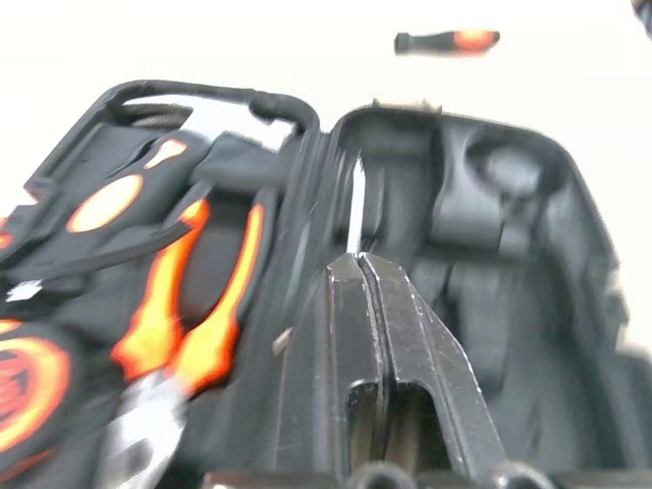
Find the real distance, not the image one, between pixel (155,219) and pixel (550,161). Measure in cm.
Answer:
It comes to 20.7 centimeters.
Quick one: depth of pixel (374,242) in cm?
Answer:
About 19.3 centimeters.
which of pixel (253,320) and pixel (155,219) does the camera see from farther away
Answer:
Pixel (155,219) is further.
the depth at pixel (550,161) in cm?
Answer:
Estimated at 21.8 centimeters.
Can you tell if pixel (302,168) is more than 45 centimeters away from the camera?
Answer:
No
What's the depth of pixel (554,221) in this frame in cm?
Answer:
Close to 19.9 centimeters.
